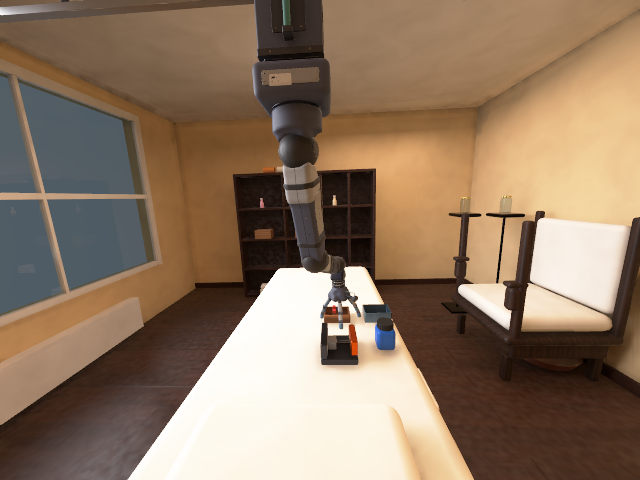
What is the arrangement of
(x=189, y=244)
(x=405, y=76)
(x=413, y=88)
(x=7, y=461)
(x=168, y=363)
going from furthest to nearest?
(x=189, y=244)
(x=413, y=88)
(x=405, y=76)
(x=168, y=363)
(x=7, y=461)

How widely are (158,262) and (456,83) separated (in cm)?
433.2

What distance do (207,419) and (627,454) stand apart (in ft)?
7.428

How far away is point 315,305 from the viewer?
60.39 inches

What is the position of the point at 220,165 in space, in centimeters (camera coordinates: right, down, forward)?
(-157.9, -118.3, 366.1)

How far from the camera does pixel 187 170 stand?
3.696 m

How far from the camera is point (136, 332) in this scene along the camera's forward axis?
2712 millimetres

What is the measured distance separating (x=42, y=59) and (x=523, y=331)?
444.4 cm

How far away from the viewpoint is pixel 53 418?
164.7 centimetres

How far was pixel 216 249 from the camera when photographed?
3.918m

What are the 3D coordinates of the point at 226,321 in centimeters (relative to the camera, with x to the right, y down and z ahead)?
(-117.0, 102.0, 288.7)

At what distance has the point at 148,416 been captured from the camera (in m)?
1.637

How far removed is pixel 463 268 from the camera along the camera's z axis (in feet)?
7.646

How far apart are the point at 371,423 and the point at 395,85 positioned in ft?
10.104

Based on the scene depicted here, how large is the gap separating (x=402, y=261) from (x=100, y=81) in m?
4.329

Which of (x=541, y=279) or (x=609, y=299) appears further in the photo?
(x=541, y=279)

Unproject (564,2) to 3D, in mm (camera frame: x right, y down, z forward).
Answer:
(1622, -1576, 1530)

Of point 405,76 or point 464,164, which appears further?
point 464,164

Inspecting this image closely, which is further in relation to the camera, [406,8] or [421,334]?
[421,334]

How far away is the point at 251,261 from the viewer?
366.9 cm

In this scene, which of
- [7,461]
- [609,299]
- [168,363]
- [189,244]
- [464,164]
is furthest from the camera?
[189,244]

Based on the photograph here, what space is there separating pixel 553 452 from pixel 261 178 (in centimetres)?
372.2

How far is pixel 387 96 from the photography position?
9.488 ft
